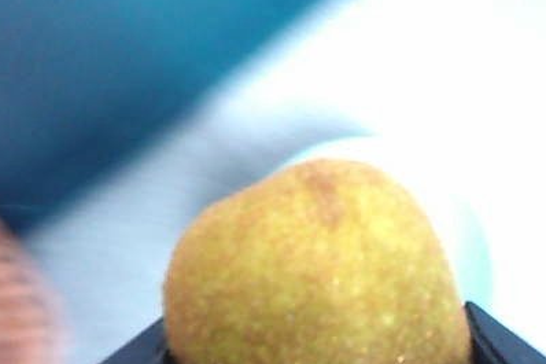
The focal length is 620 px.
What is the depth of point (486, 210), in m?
0.354
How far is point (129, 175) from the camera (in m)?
0.306
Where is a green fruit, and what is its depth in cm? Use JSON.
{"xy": [314, 322], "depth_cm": 9.1}
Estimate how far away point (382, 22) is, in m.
0.365
